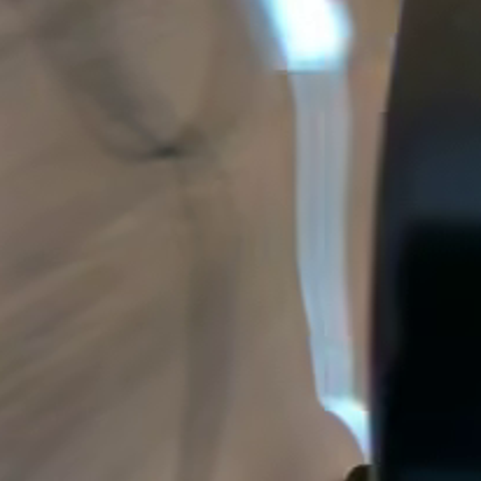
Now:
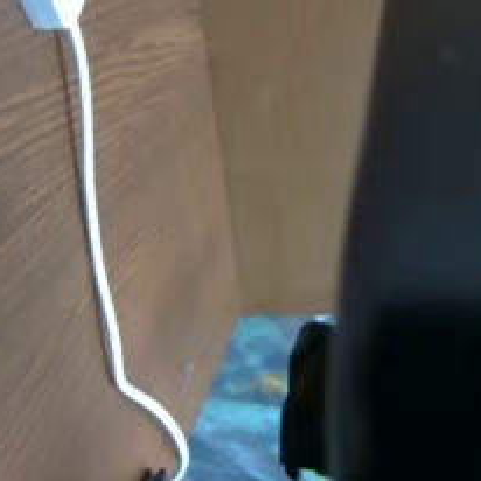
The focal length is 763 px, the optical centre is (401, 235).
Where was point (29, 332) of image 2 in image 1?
[257, 346]
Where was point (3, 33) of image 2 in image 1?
[250, 79]
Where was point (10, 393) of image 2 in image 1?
[241, 399]
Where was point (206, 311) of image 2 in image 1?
hidden
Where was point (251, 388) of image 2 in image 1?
hidden
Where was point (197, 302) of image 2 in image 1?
hidden
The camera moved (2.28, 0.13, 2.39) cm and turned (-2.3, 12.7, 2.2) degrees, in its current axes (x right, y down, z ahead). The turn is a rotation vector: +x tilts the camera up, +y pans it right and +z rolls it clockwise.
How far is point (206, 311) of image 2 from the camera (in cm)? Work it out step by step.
In image 1: hidden, so can't triangulate
Depth ~ 89.1 cm
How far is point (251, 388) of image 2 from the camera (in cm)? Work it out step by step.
In image 1: hidden, so can't triangulate
Depth ~ 111.7 cm
